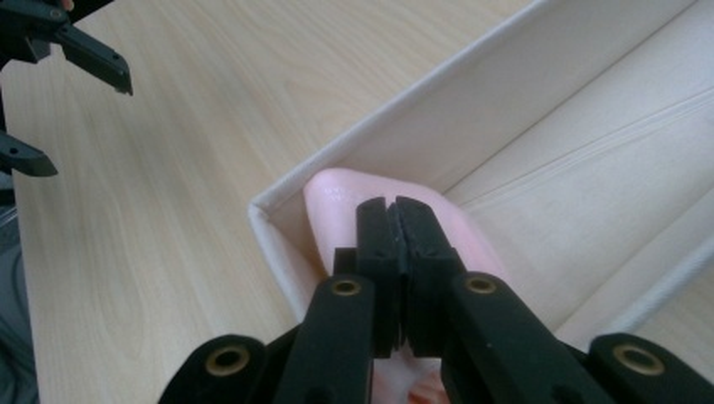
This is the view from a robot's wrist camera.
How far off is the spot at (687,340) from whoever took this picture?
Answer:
about 0.171 meters
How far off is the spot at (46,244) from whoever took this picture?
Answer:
about 0.277 meters
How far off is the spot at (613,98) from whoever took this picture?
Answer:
about 0.230 meters
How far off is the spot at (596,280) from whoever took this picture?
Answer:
about 0.185 meters
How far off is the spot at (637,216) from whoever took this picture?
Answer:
about 0.195 meters
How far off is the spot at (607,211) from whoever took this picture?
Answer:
about 0.199 meters
